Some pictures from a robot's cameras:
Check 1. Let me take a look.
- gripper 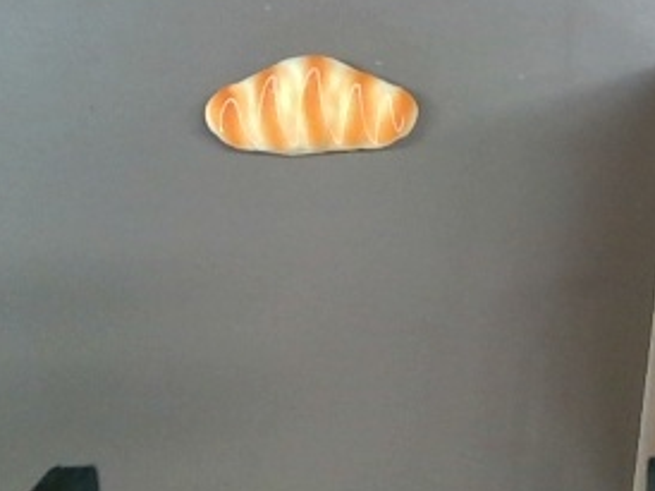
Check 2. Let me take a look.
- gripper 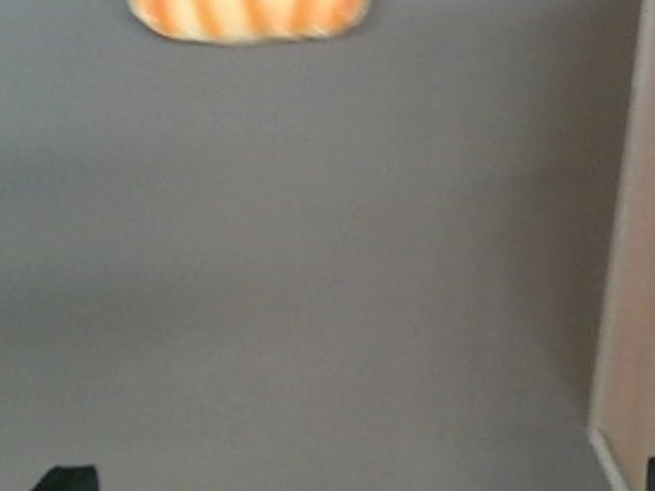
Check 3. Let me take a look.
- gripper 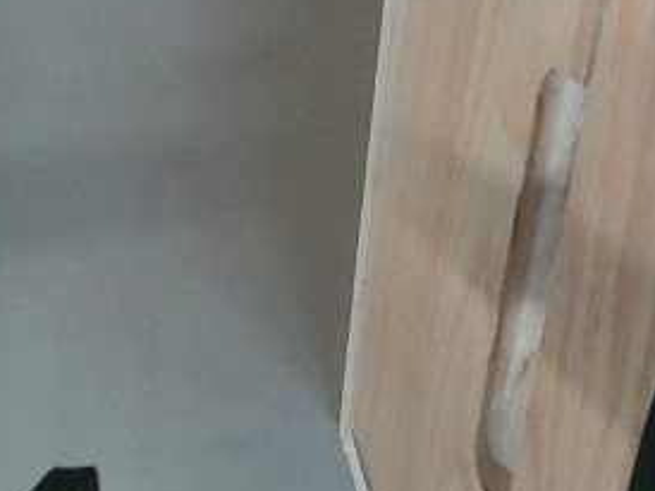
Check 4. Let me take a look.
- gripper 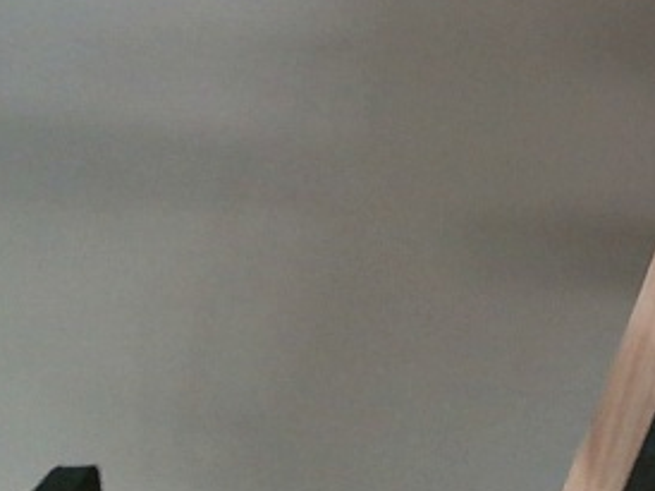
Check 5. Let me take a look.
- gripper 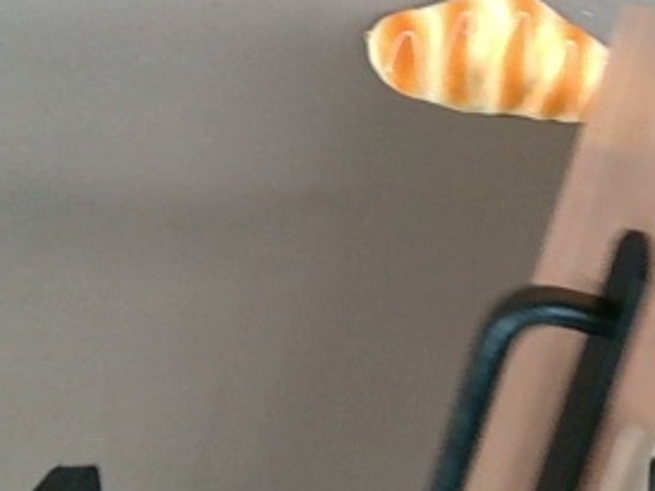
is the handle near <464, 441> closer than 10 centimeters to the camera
Nope
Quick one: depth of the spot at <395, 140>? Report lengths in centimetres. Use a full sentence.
The z-distance from the camera to the spot at <395, 140> is 49.2 centimeters.
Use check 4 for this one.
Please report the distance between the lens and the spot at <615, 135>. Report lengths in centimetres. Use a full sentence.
In camera coordinates, the spot at <615, 135> has a depth of 37.1 centimeters.
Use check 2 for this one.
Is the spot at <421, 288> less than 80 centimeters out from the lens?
Yep
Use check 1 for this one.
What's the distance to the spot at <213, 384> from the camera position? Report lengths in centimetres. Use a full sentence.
The z-distance from the camera to the spot at <213, 384> is 65.9 centimeters.
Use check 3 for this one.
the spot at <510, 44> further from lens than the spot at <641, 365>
Yep
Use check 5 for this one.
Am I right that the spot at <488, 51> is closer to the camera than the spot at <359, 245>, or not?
Yep
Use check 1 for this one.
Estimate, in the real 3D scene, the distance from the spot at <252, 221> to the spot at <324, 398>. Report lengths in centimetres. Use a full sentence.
The Euclidean distance from the spot at <252, 221> to the spot at <324, 398> measures 13.1 centimeters.
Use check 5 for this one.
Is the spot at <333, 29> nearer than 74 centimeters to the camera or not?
Yep
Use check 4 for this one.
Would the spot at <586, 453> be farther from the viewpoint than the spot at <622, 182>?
Nope
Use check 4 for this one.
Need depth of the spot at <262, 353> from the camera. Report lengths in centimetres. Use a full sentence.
The camera's distance to the spot at <262, 353> comes out to 42.1 centimeters.
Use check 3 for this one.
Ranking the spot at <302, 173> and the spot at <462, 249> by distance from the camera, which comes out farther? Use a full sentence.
Comparing how far the spot at <302, 173> and the spot at <462, 249> are from the camera, the farther is the spot at <302, 173>.
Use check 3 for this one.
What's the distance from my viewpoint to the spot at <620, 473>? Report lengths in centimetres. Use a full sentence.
Relative to the camera, the spot at <620, 473> sits at a depth of 18.8 centimeters.
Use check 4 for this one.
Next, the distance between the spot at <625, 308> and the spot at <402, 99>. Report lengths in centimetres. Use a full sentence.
distance from the spot at <625, 308> to the spot at <402, 99> is roughly 14.0 centimeters
